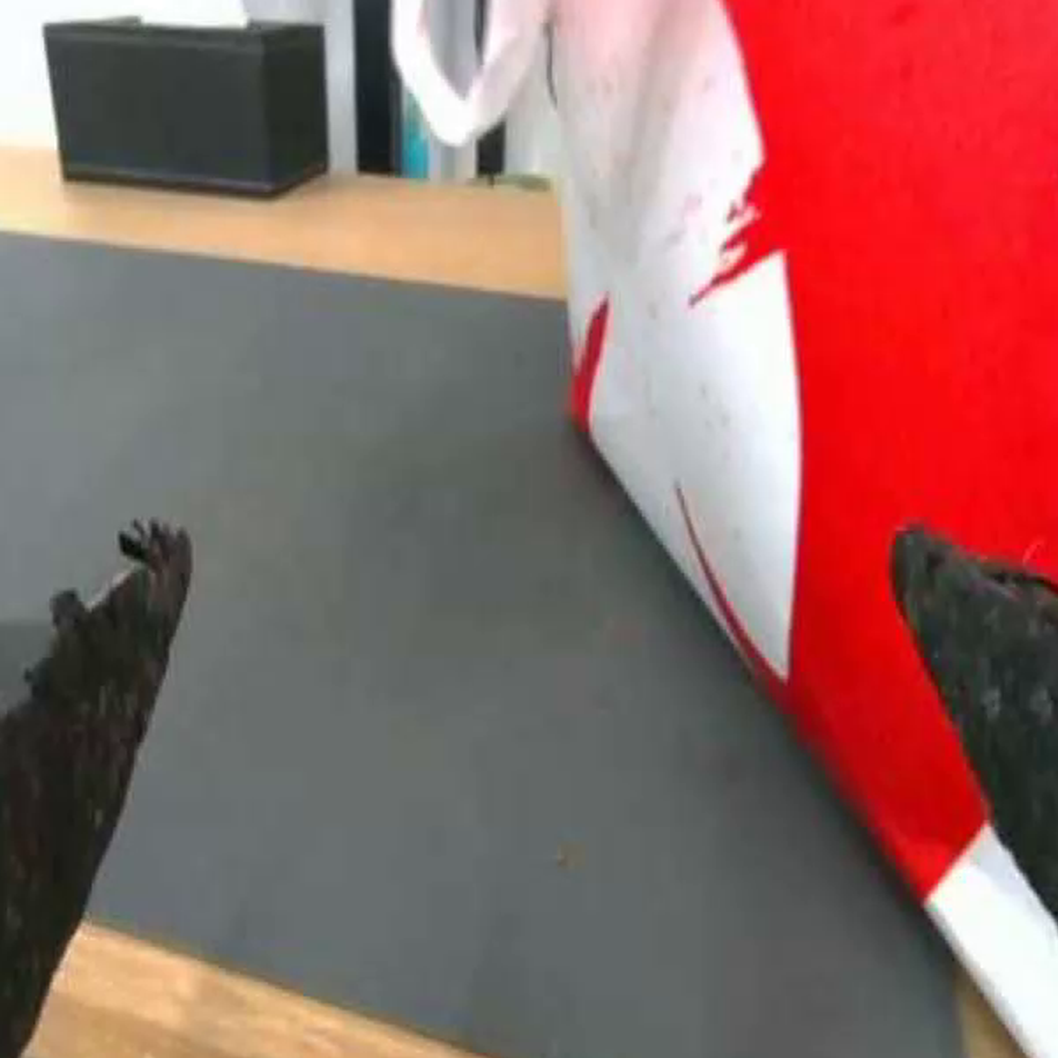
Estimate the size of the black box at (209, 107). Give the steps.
Actual span ≈ 22.9 cm
Edge pixels: (53, 104), (325, 110)
Apparent span = √((325 - 53)² + (110 - 104)²) = 272 px
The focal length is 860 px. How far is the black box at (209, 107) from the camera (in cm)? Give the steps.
Distance from the camera = focal length × actual span / apparent span = 860 × 22.9 / 272 = 72.4 cm
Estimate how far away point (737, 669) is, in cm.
27.8
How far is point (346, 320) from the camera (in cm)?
49.9
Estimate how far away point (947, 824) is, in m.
0.175
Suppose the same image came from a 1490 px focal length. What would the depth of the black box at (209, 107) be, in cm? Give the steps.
Distance from the camera = focal length × actual span / apparent span = 1490 × 22.9 / 272 = 125.4 cm
